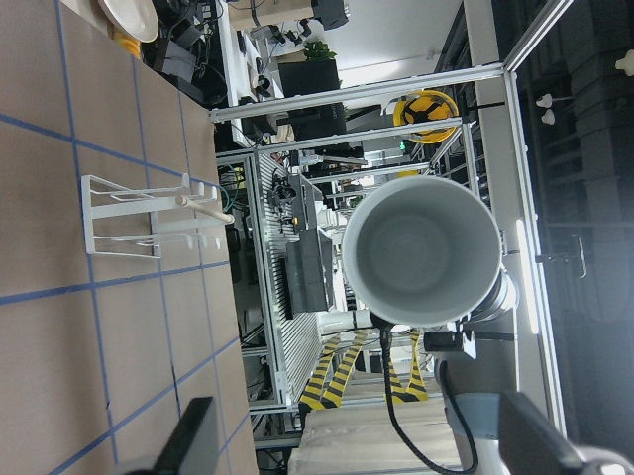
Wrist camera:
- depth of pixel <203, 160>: 133.5 cm.
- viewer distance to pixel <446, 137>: 199.8 cm.
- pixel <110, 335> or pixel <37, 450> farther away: Pixel <110, 335>.
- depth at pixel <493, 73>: 132.9 cm.
